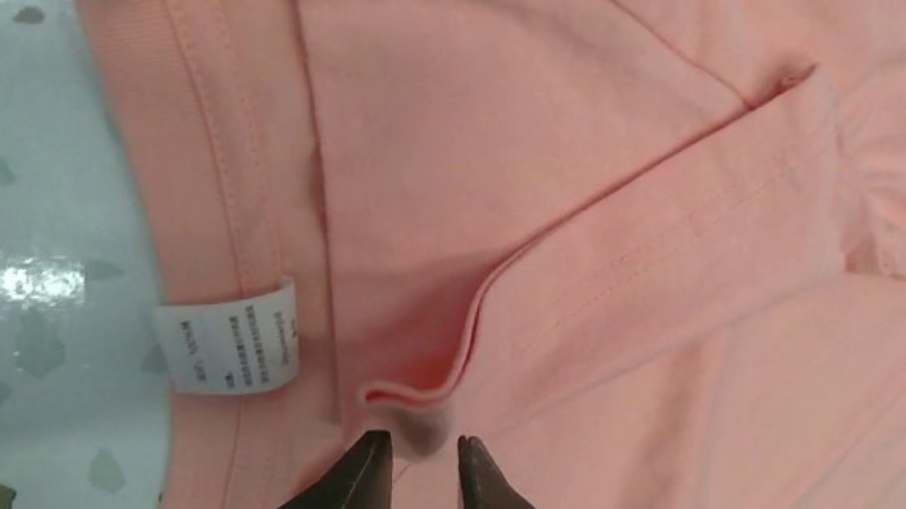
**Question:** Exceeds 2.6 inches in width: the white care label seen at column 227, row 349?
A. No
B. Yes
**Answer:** A

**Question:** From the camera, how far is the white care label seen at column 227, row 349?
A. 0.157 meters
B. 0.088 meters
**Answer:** A

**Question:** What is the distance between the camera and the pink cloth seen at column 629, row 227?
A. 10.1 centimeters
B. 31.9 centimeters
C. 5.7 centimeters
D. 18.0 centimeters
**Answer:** D

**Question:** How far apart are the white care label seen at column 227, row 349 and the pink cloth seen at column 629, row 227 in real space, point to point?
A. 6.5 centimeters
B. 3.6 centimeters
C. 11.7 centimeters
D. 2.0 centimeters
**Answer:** C

